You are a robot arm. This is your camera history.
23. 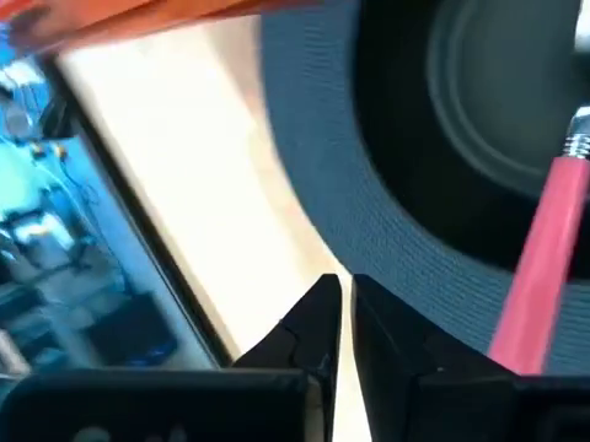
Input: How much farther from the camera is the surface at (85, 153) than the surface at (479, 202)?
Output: about 27.3cm
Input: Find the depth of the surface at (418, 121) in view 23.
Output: about 22.8cm
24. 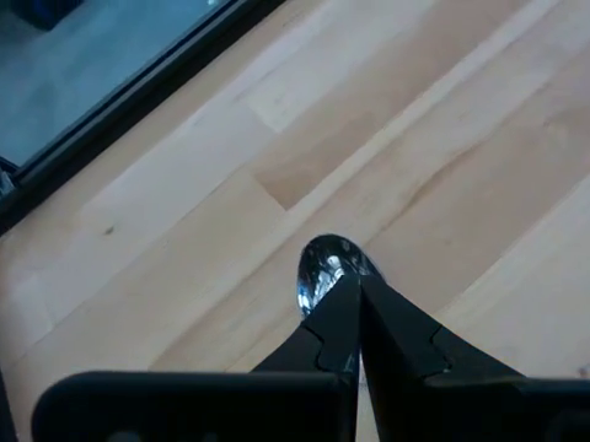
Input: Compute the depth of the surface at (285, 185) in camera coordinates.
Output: about 27.7cm
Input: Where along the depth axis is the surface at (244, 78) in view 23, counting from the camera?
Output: about 30.0cm
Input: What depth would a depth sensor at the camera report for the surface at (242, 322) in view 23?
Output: about 45.4cm
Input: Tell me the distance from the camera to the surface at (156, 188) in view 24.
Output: about 31.4cm
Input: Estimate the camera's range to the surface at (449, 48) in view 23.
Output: about 20.3cm
